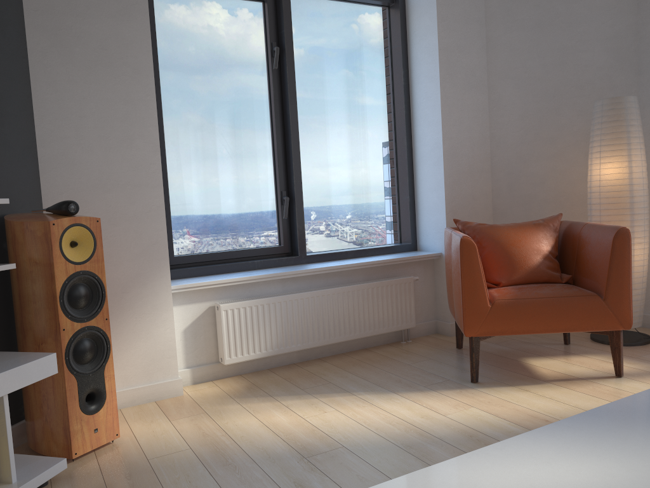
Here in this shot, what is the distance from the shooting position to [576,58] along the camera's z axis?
12.9 feet

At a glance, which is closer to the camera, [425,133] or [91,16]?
[91,16]

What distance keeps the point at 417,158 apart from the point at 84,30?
2.38 metres

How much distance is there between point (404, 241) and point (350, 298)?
89cm

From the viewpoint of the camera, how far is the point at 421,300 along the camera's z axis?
13.4ft

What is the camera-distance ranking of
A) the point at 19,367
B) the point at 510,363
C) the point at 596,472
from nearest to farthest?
1. the point at 596,472
2. the point at 19,367
3. the point at 510,363

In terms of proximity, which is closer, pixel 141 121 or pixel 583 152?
pixel 141 121

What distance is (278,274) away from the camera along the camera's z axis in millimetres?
3442

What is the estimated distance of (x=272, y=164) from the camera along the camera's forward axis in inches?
151

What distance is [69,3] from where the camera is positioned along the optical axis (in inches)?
109

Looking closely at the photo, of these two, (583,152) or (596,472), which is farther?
(583,152)

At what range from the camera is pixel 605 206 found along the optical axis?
3.52 m

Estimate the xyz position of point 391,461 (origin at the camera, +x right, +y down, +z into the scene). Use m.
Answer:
(0.26, 0.84, 2.18)

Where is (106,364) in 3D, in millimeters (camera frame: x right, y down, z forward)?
(-953, 525, 2459)

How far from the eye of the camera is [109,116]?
2.89 m

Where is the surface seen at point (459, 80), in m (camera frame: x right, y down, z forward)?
(0.96, -1.16, 3.99)

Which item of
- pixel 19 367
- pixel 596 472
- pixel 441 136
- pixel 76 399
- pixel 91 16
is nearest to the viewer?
pixel 596 472

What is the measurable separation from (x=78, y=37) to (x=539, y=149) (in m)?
3.07

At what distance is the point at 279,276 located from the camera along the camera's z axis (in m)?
3.46

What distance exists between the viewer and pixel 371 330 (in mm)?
3761

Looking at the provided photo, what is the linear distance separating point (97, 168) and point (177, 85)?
91 cm

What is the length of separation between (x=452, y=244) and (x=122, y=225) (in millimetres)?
1801

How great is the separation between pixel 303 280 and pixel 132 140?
1349mm
